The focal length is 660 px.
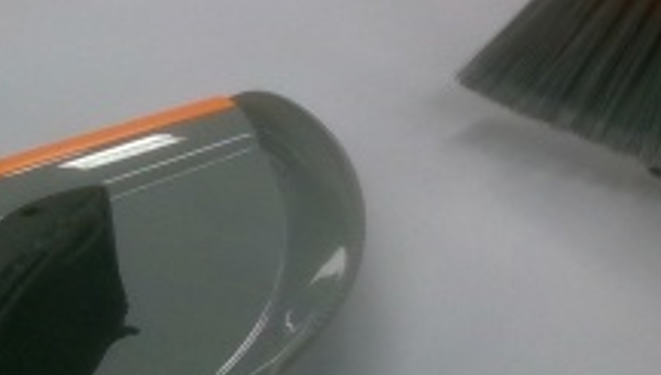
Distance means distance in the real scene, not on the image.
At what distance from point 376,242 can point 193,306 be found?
6.5 cm

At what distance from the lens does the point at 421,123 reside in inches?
11.22

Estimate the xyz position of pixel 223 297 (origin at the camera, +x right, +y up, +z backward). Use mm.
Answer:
(-32, -33, -205)

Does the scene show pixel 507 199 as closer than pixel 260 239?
No

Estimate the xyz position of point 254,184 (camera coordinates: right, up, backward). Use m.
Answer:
(-0.028, 0.001, -0.244)

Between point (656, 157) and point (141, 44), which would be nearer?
point (656, 157)

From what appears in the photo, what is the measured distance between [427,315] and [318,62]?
0.156 m

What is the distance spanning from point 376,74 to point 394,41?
3.6cm

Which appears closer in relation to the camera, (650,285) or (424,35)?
(650,285)

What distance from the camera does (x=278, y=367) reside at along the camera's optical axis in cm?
15.9

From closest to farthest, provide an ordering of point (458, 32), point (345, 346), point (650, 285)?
point (345, 346) < point (650, 285) < point (458, 32)

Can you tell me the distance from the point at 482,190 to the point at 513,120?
5.4cm

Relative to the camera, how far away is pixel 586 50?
239 millimetres

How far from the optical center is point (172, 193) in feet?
0.774

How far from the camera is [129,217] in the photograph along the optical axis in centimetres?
22.6

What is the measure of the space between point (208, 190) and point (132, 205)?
27mm

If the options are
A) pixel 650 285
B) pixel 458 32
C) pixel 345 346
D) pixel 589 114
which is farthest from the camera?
pixel 458 32

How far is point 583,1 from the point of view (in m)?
0.241

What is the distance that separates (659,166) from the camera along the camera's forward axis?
236 millimetres

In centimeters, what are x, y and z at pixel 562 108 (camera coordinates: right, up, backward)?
(8.7, 3.0, -24.5)

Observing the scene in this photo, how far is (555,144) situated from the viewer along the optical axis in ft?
0.912

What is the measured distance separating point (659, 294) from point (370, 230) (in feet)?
0.326

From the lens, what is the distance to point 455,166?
0.263m
